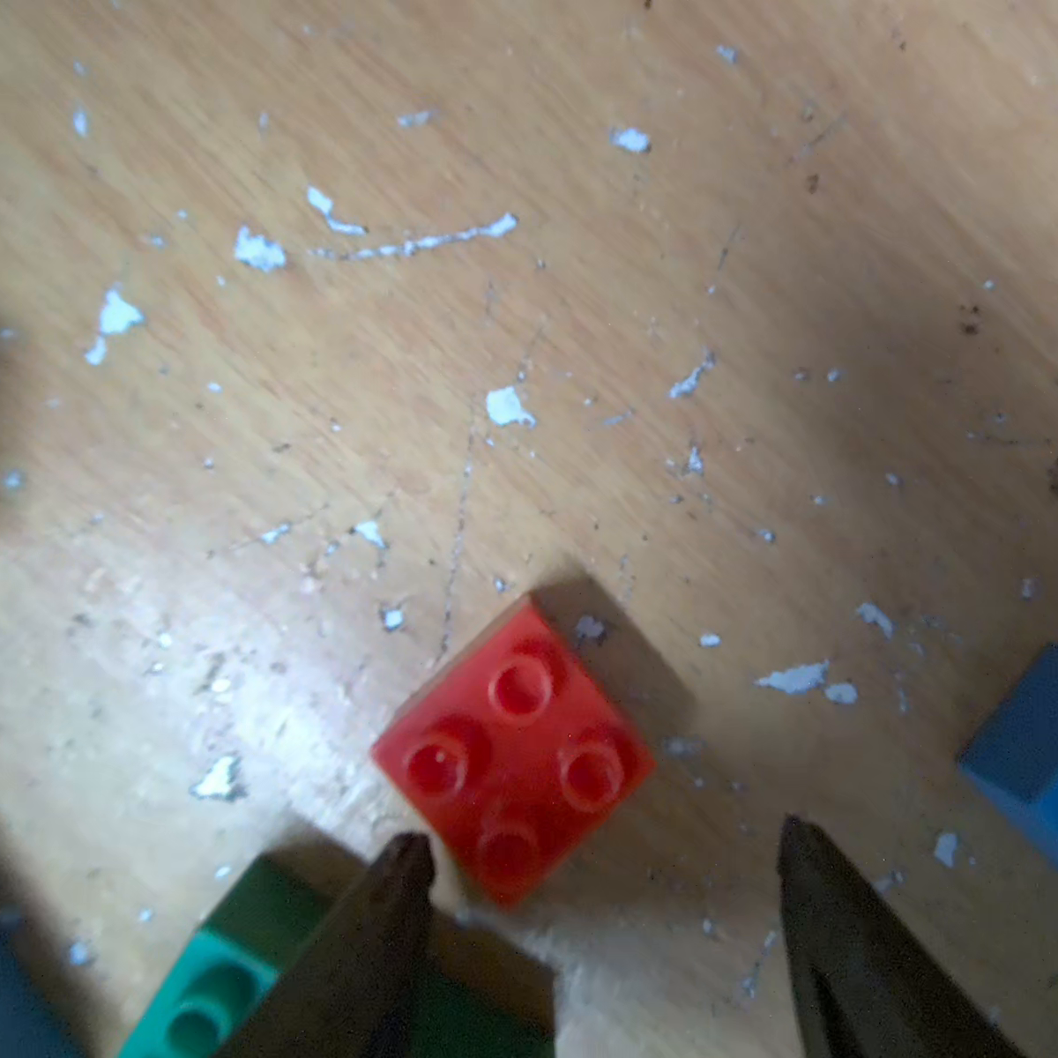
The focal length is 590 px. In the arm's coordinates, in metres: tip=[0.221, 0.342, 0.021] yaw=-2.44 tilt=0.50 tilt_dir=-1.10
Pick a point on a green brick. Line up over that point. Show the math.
Green brick: pixel (220, 972)
Going straight down, the gripper lands at: (584, 818)
Error right in the image ≈ -0.055 m
Error up in the image ≈ -0.010 m
Image right, in the arm's axes = (cos(yaw), sin(yaw)) = (cos(-2.44), sin(-2.44)) = (-0.764, -0.645)
Image up, in the arm's axes = (-sin(yaw), cos(yaw)) = (0.645, -0.764)
Move = error right × image right + error up × image up = -0.055 × (-0.764, -0.645) + (-0.010) × (0.645, -0.764) = (0.036, 0.043) m
New position = tip + move = (0.221, 0.342) + (0.036, 0.043) = (0.257, 0.385) m
Length of the move = √(0.036² + 0.043²) = 0.056 m
Lined up before the move (within 0.02 m)? 0.056 ≥ 0.02, so no
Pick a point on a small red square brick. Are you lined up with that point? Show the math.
Small red square brick: pixel (512, 749)
Going straight down, the gripper lands at: (584, 818)
Error right in the image ≈ -0.013 m
Error up in the image ≈ 0.019 m
Image right, in the arm's axes = (cos(yaw), sin(yaw)) = (cos(-2.44), sin(-2.44)) = (-0.764, -0.645)
Image up, in the arm's axes = (-sin(yaw), cos(yaw)) = (0.645, -0.764)
Move = error right × image right + error up × image up = -0.013 × (-0.764, -0.645) + 0.019 × (0.645, -0.764) = (0.022, -0.006) m
New position = tip + move = (0.221, 0.342) + (0.022, -0.006) = (0.243, 0.336) m
Length of the move = √(0.022² + (-0.006)²) = 0.023 m
Lined up (within 0.02 m)? 0.023 ≥ 0.02, so no
